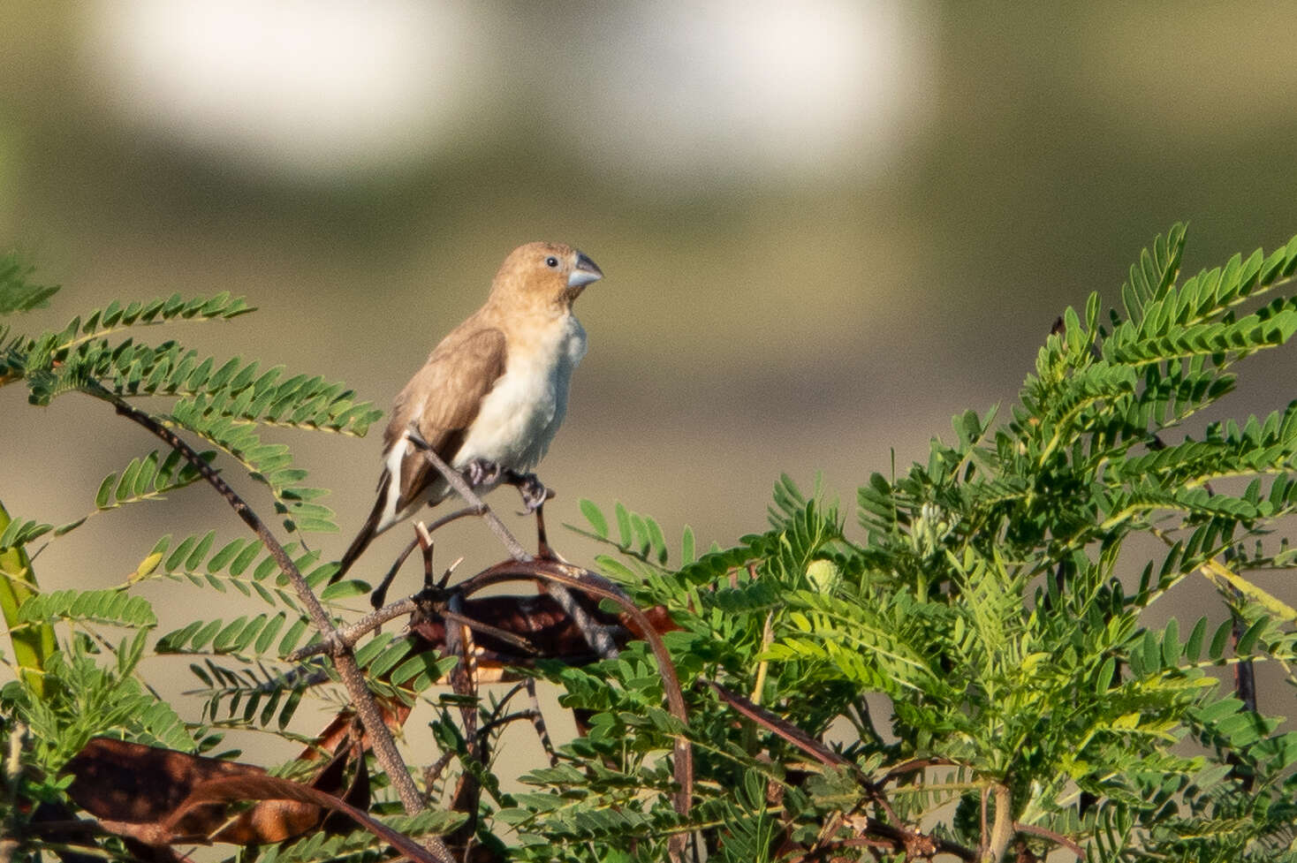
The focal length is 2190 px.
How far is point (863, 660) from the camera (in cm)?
28.9
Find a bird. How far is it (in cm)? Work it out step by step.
Location: (485, 390)
Edges: (337, 579), (581, 253)
Span in pixels = sqrt((581 - 337)**2 + (579 - 253)**2) = 407 px
Actual span ~ 10.7 cm
Distance from the camera = focal length * actual span / span in pixels = 2190 * 10.7 / 407 = 57.6 cm
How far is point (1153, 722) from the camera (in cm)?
28.5
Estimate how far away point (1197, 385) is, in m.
0.302
